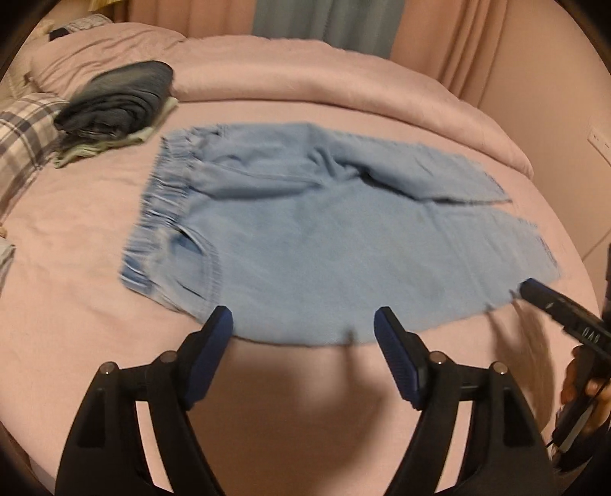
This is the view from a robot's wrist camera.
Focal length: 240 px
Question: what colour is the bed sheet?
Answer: the bed sheet is pale pink.

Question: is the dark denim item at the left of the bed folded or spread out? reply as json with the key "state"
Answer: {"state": "folded"}

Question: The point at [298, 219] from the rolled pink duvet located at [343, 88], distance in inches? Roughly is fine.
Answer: About 15 in.

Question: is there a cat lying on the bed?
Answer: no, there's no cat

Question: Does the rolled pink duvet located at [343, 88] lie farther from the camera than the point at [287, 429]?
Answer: Yes.

